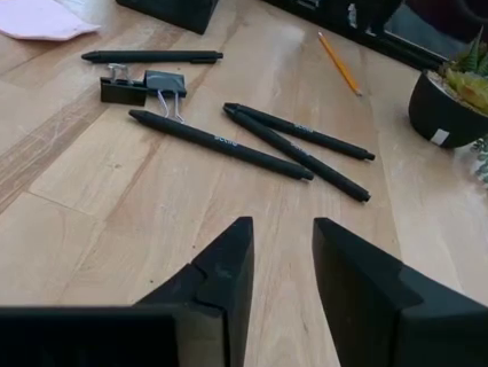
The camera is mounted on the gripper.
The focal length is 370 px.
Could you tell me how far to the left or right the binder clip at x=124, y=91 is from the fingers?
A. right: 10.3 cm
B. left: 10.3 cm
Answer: B
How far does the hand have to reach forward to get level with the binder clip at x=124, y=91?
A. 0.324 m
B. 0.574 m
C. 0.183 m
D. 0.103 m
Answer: C
